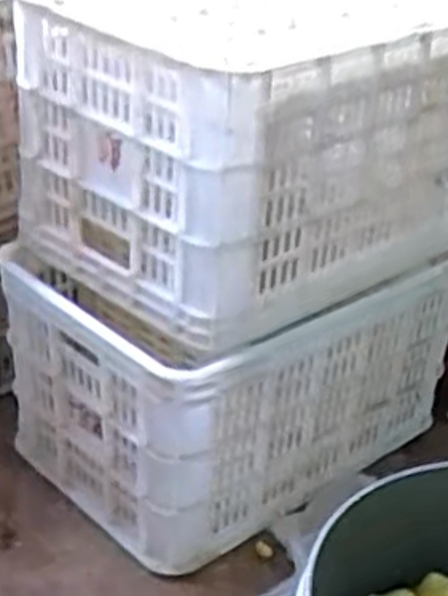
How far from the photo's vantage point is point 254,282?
96.4 cm

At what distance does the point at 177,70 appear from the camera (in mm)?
889

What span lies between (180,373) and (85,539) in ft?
1.035

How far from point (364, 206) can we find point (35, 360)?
438 millimetres

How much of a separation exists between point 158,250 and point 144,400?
15.5 centimetres

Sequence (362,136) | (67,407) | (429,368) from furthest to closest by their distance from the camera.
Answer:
(429,368)
(67,407)
(362,136)

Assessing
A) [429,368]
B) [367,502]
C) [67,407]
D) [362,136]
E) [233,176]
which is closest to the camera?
[367,502]

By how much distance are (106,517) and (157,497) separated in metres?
0.116

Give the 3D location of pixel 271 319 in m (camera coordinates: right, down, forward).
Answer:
(0.051, 0.023, 0.995)

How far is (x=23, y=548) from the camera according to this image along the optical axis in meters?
1.107

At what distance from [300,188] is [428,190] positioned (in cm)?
24.8

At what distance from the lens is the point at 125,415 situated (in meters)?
1.009

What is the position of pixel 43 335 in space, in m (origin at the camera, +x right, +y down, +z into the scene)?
(-0.213, 0.045, 1.121)

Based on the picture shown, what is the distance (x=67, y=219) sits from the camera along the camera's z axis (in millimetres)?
1078

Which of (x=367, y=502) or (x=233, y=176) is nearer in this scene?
(x=367, y=502)

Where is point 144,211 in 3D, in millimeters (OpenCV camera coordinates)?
(-81, -86, 976)

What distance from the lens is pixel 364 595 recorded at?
698 mm

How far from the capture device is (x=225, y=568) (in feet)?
3.555

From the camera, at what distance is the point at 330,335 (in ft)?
3.492

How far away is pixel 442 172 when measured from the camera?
115.1 cm

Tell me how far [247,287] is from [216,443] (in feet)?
0.577

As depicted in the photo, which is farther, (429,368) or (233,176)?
(429,368)

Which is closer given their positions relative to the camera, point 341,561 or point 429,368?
point 341,561
